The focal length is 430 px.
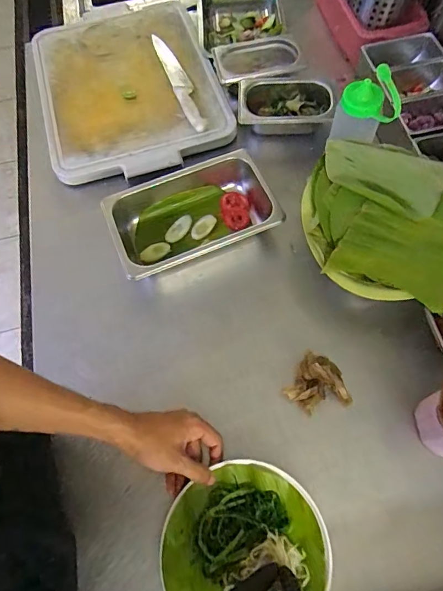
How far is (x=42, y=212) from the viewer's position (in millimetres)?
778

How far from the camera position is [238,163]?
28.02 inches

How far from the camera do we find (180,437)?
0.537 meters

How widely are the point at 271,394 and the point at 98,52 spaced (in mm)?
743

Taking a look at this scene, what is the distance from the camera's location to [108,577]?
549mm

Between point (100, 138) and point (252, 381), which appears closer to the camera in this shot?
point (252, 381)

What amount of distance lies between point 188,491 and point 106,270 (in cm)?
36.2

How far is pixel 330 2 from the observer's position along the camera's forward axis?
0.850 m

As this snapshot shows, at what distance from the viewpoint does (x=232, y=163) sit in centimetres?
71.1

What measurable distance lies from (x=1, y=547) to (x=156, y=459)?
0.602 feet

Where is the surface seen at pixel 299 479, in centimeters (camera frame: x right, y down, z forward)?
(10.0, 23.4, 57.8)

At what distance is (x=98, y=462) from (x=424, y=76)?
0.828 m

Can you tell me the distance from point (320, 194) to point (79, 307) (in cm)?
41.6

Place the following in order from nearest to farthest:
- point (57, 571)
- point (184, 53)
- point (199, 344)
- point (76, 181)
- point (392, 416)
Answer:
point (57, 571) < point (392, 416) < point (199, 344) < point (76, 181) < point (184, 53)

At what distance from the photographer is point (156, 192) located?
0.704 m

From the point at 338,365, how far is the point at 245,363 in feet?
0.434

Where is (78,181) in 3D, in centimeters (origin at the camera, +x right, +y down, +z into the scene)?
(-25.0, -20.1, 73.7)

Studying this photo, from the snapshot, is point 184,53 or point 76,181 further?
point 184,53

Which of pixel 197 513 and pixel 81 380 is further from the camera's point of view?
pixel 81 380

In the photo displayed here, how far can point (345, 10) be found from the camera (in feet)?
2.650

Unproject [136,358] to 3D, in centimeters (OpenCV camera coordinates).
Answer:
(-12.5, 9.0, 64.1)

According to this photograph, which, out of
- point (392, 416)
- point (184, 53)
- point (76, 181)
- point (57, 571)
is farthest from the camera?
point (184, 53)

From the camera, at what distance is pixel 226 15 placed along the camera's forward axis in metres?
0.890
